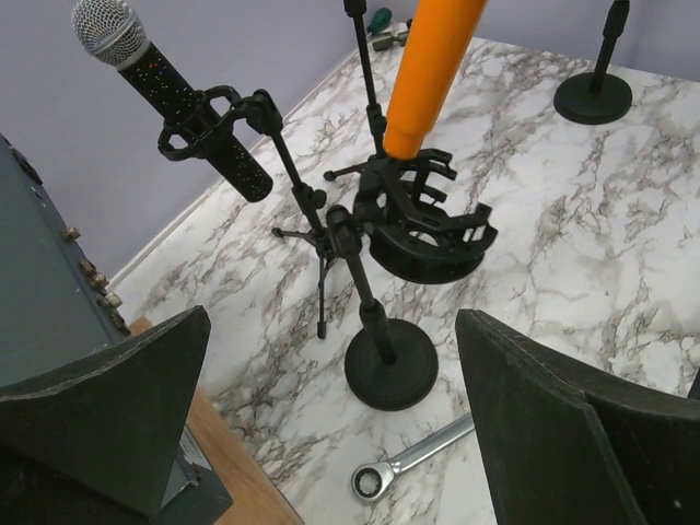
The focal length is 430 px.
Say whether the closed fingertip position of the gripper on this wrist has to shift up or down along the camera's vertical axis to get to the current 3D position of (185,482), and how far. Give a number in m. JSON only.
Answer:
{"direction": "down", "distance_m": 0.064}

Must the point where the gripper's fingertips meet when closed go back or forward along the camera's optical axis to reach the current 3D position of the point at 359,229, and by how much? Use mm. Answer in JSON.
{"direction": "forward", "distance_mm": 142}

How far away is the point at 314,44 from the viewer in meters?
0.800

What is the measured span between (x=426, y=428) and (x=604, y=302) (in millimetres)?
255

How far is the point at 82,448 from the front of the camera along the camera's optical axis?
7.9cm

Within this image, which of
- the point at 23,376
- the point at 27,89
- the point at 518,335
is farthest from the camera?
the point at 27,89

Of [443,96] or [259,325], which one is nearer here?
[443,96]

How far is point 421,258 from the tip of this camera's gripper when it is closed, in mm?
131

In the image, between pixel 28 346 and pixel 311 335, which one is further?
pixel 311 335

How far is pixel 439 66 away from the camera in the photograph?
23.1cm

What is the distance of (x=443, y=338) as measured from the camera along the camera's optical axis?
0.514 meters

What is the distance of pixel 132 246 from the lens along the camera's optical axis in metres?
0.689

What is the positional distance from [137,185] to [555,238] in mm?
606

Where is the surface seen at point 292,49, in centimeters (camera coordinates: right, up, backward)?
(-10.9, 39.2, -76.6)

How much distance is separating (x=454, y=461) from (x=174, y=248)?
514 mm

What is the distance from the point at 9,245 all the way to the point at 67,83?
33.8cm

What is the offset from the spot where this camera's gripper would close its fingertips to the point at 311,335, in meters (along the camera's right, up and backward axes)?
(-0.047, -0.068, -0.403)

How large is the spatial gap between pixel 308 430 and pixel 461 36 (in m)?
0.420

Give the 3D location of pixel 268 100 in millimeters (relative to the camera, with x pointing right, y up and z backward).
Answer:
(-75, 149, -378)

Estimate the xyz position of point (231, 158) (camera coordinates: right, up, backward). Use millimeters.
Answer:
(-126, 113, -442)

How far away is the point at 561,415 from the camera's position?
0.252 feet

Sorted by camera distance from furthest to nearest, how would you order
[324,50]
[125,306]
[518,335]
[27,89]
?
1. [324,50]
2. [125,306]
3. [27,89]
4. [518,335]

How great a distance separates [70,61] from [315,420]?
1.701ft

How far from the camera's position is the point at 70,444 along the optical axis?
0.075 m

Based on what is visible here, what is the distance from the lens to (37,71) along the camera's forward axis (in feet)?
1.608

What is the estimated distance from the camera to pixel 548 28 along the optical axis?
0.747 meters
